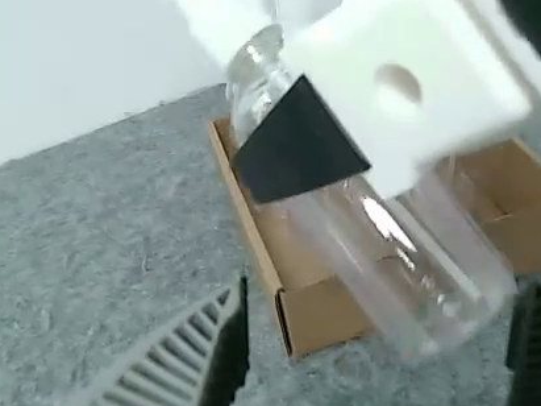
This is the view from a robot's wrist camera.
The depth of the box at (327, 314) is 26 centimetres.
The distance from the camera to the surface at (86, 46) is 44 centimetres.
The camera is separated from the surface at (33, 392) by 29 centimetres.
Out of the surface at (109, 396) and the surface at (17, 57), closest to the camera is the surface at (109, 396).
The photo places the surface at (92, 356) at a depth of 29 centimetres.
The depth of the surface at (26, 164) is 44 centimetres.
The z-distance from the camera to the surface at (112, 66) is 45 centimetres.
